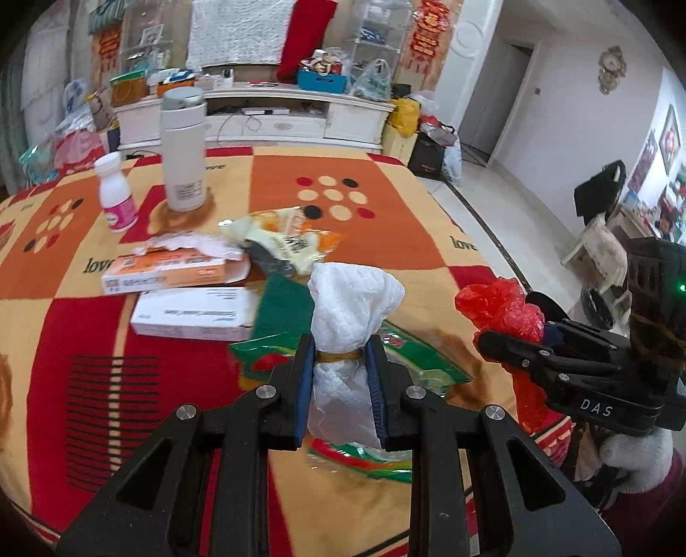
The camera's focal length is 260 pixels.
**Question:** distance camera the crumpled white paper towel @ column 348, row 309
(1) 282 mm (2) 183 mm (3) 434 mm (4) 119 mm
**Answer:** (4) 119 mm

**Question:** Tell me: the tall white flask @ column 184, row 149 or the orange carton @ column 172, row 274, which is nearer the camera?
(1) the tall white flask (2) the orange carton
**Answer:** (2) the orange carton

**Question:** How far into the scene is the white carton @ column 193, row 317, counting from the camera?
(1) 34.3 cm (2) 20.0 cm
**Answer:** (2) 20.0 cm

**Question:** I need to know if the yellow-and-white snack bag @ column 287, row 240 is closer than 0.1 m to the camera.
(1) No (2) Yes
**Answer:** (1) No

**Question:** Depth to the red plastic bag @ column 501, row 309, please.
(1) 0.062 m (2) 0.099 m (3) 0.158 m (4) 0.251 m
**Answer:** (3) 0.158 m

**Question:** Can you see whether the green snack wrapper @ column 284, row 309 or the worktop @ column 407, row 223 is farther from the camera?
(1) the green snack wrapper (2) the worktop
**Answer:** (2) the worktop

